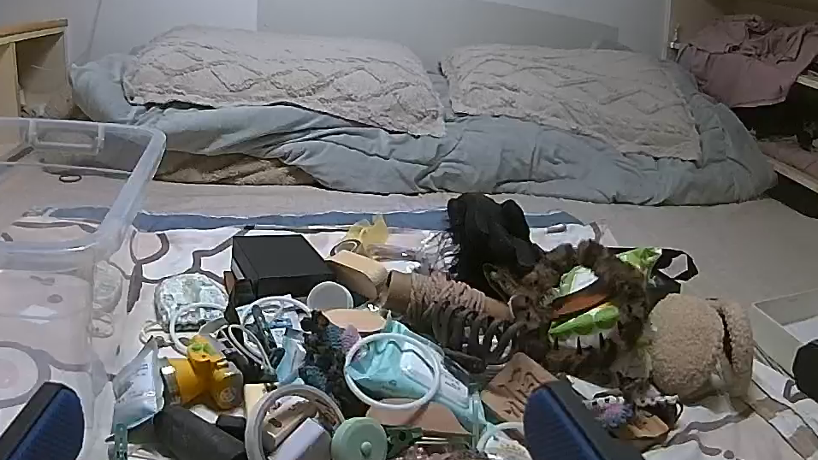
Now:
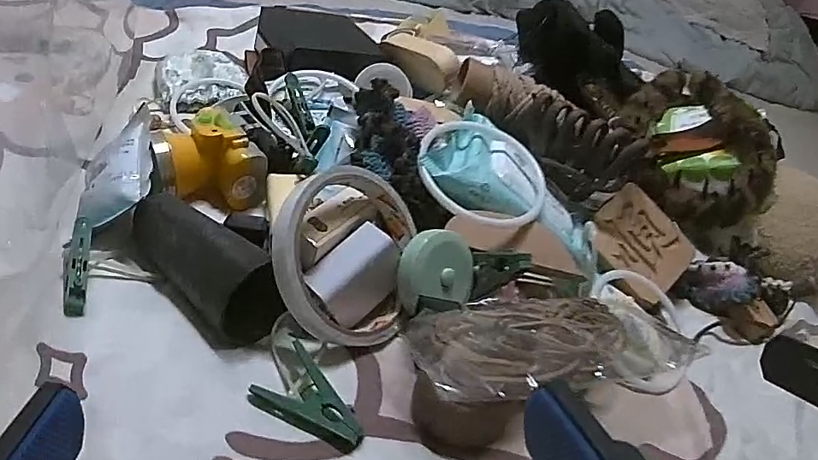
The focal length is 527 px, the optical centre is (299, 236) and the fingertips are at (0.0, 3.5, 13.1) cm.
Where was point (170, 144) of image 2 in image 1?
[173, 366]
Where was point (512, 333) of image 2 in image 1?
out of view
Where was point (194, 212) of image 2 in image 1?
[195, 417]
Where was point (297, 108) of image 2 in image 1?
[261, 331]
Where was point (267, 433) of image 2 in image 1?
out of view
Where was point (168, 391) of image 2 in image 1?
out of view
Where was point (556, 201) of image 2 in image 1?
[455, 379]
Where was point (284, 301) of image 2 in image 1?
out of view
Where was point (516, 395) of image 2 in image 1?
out of view
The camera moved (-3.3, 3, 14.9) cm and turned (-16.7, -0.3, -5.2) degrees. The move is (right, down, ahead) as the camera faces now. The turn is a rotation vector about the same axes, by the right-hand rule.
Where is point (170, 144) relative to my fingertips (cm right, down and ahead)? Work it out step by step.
Same point in image 1: (173, 366)
Lens distortion: too large to triangulate
Depth ≈ 31.7 cm
Right of the camera ≈ -8.0 cm
Down from the camera ≈ -5.8 cm
From the fingertips = (right, down, depth) - fingertips = (-8.0, -5.8, 31.7) - (0.0, 3.5, 13.1) = (-8.0, -9.3, 18.6) cm
Between the fingers? no
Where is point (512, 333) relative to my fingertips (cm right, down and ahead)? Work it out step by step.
Same point in image 1: out of view, so can't triangulate
Depth ≈ 21.3 cm
Right of the camera ≈ 9.3 cm
Down from the camera ≈ 4.2 cm
From the fingertips = (right, down, depth) - fingertips = (9.3, 4.2, 21.3) - (0.0, 3.5, 13.1) = (9.3, 0.7, 8.2) cm
Between the fingers? no
